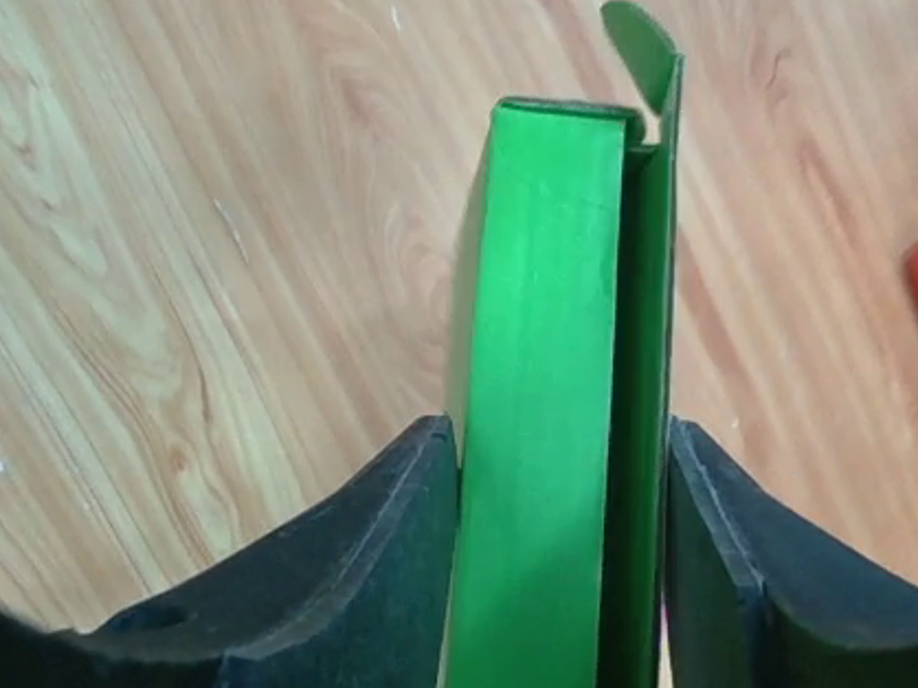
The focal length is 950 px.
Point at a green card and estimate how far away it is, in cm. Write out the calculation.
Location: (567, 231)
Opposite edges: (458, 430), (662, 438)
Size in the image = sqrt((662 - 458)**2 + (438 - 430)**2) = 204 px
Physical size ~ 3.0 cm
Depth = focal length * physical size / size in the image = 950 * 3.0 / 204 = 14.0 cm
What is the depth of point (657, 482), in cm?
13.3
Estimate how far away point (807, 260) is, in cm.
39.9
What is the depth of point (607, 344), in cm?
14.3
